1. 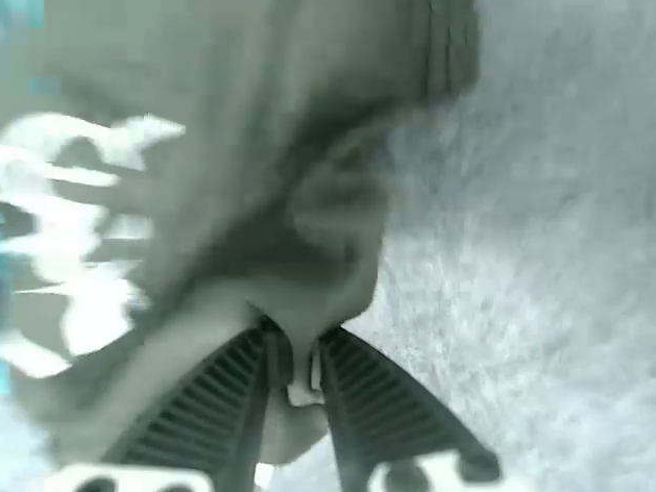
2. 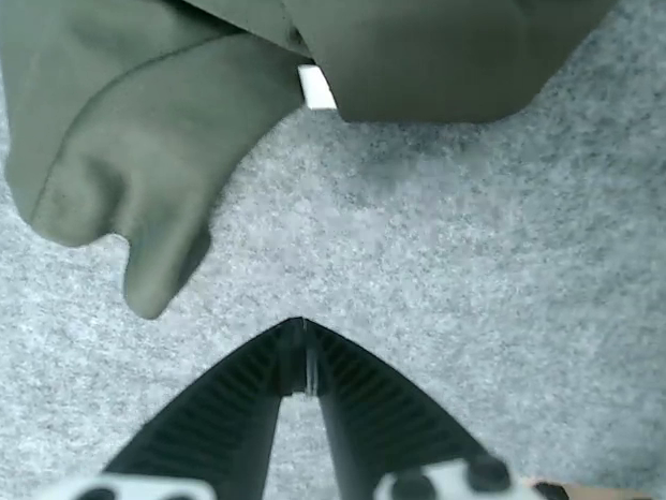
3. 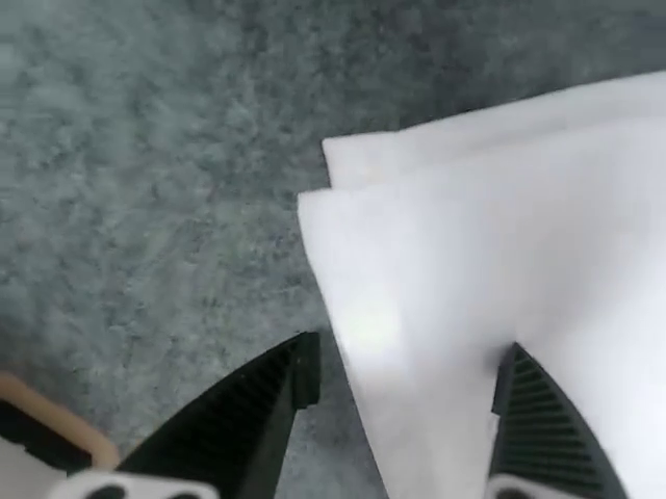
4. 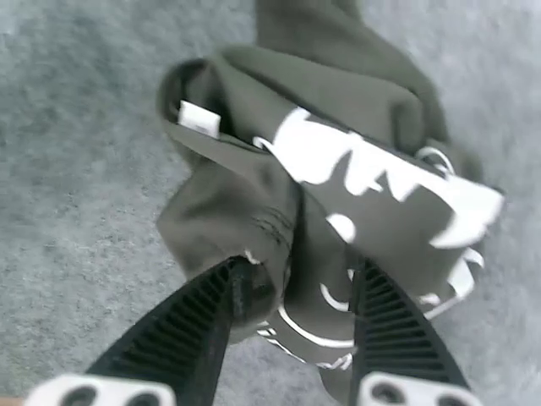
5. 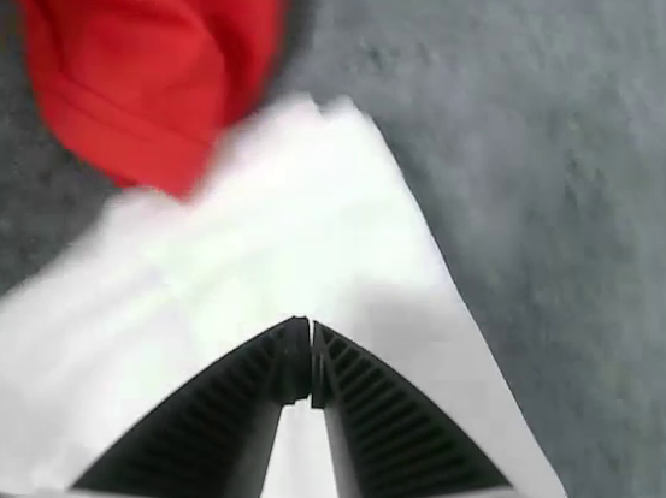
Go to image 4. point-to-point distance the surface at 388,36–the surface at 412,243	0.101 m
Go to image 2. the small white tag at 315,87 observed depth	0.137 m
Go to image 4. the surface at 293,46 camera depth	0.172 m
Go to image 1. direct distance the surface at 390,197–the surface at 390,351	0.059 m
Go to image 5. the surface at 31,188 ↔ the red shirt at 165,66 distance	0.065 m
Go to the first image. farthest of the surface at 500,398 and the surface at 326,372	The surface at 500,398
